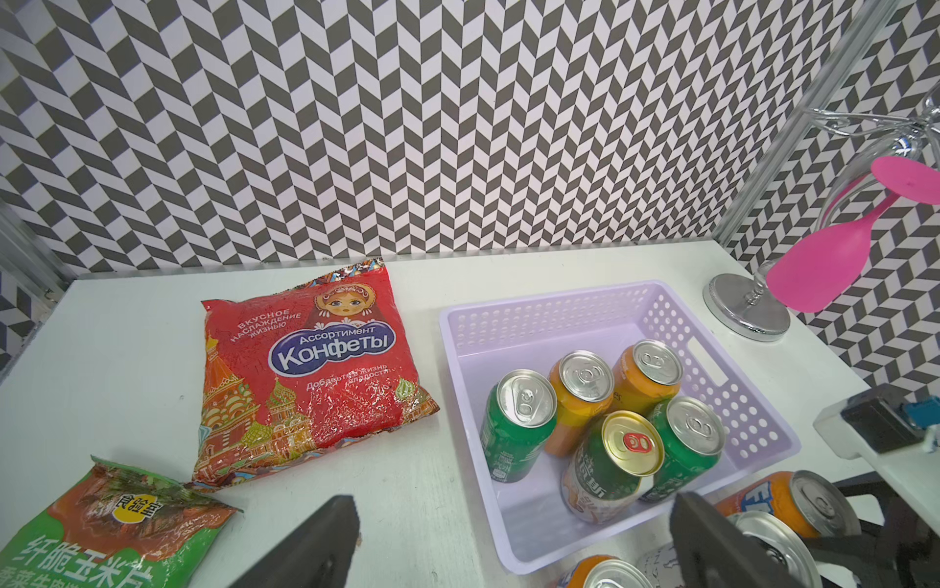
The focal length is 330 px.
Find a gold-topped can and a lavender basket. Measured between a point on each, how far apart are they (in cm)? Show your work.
Gold-topped can: at (615, 464), depth ≈ 27.5 cm
Lavender basket: at (501, 335), depth ≈ 45.7 cm
Offset across the image ≈ 12.7 cm
Depth offset = 45.7 - 27.5 = 18.2 cm
Total distance = sqrt(offset across the image^2 + depth offset^2) = sqrt(12.7^2 + 18.2^2) = 22.2 cm
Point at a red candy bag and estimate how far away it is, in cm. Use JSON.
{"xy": [311, 374], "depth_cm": 34.0}
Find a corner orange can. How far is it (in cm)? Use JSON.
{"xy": [798, 497], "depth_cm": 27.2}
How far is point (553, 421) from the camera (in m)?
0.30
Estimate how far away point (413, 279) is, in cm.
53.7
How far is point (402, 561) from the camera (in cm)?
29.5
